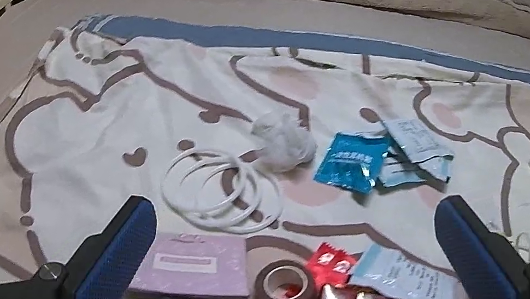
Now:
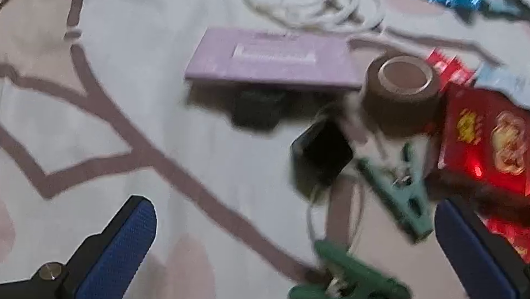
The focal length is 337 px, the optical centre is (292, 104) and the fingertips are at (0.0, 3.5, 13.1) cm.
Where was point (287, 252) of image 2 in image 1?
out of view
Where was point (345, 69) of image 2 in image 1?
[238, 280]
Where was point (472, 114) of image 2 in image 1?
out of view
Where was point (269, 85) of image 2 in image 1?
[179, 295]
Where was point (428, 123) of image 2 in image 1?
out of view
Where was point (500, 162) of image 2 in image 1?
out of view
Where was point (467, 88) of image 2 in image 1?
[340, 287]
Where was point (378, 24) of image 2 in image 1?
[276, 220]
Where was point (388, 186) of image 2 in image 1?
out of view
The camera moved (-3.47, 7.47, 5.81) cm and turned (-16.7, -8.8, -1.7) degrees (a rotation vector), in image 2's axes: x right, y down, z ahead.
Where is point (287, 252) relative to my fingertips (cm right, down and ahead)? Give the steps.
Same point in image 1: out of view, so can't triangulate
Depth ≈ 14.4 cm
Right of the camera ≈ -0.3 cm
Down from the camera ≈ 6.7 cm
Offset = (right, down, depth) − fingertips = (-0.3, 6.7, 14.4) − (0.0, 3.5, 13.1) = (-0.3, 3.2, 1.3) cm
Between the fingers? no
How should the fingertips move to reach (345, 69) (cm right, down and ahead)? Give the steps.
Same point in image 1: (238, 280)
Lens distortion: too large to triangulate
Depth ≈ 18.5 cm
Right of the camera = (x − centre x) × depth / focal length = (345 − 292) × 18.5 / 337 = 2.9 cm
Down from the camera = (y − centre y) × depth / focal length = (69 − 104) × 18.5 / 337 = -1.9 cm
Offset = (right, down, depth) − fingertips = (2.9, -1.9, 18.5) − (0.0, 3.5, 13.1) = (2.9, -5.4, 5.4) cm
Between the fingers? no
